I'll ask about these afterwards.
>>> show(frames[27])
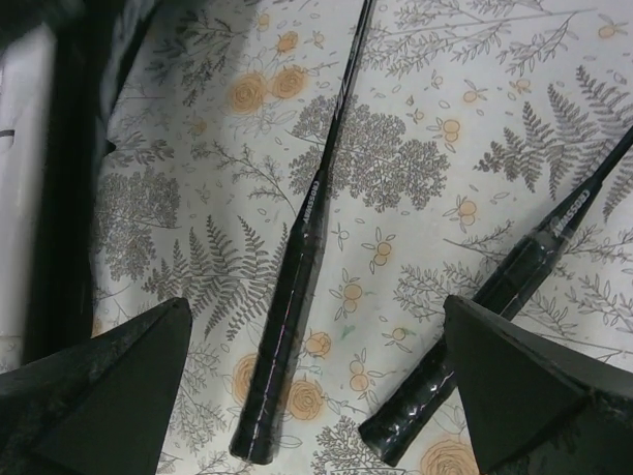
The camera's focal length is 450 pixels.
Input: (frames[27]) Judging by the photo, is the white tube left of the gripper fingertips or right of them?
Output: Left
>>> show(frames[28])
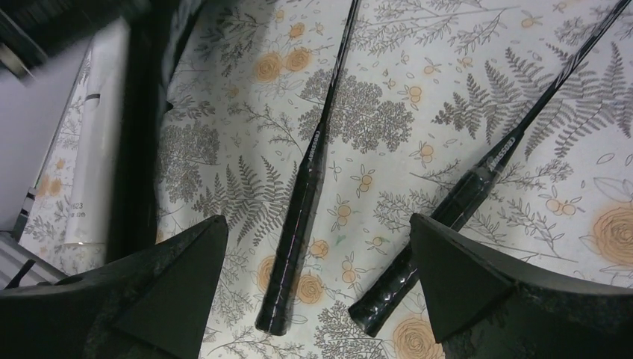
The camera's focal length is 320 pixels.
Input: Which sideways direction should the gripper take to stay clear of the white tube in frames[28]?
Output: Right
